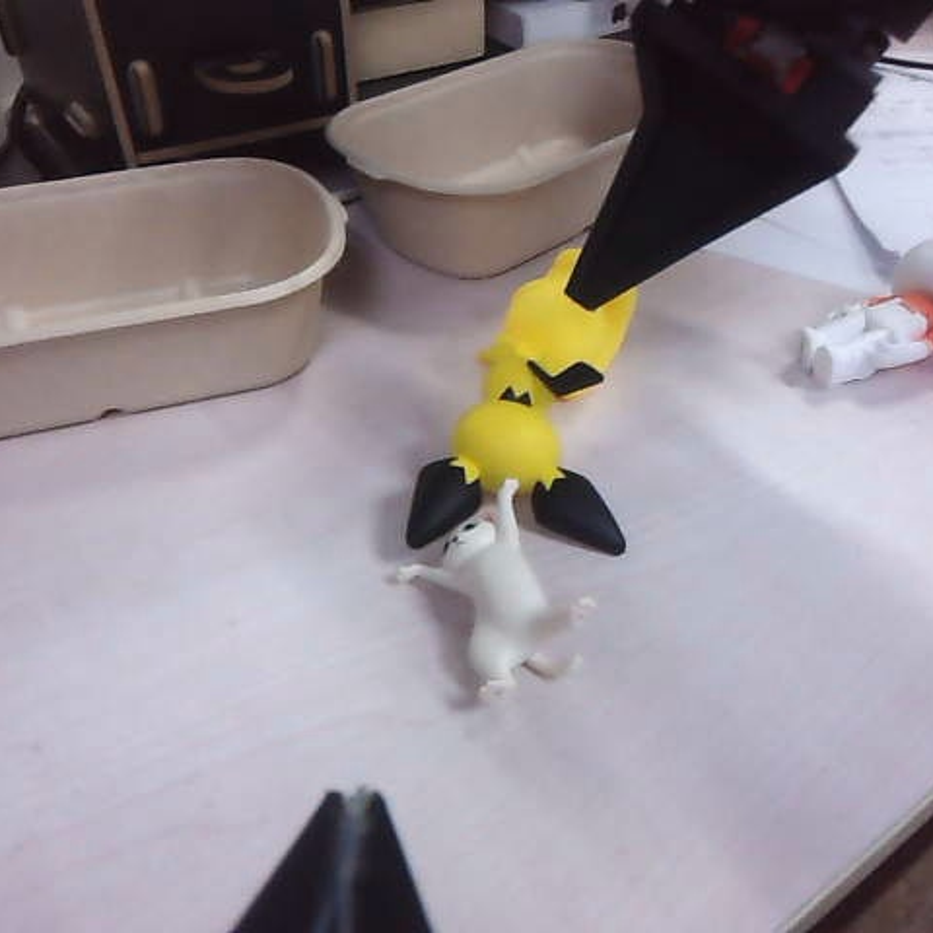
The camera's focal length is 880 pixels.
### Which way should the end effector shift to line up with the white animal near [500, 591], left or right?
Right for the white animal near [500, 591].

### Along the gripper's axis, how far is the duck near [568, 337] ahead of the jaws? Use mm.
About 203 mm along the axis.

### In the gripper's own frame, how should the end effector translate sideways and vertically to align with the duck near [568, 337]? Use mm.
The in-plane displacement from the gripper axis to the duck near [568, 337] amounts to 47 mm right and 20 mm down.

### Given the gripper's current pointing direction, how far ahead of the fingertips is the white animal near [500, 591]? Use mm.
Roughly 119 mm ahead of the tips.

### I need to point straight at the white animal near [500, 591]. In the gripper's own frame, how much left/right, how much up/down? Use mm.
Move the gripper 23 mm right and 59 mm down.

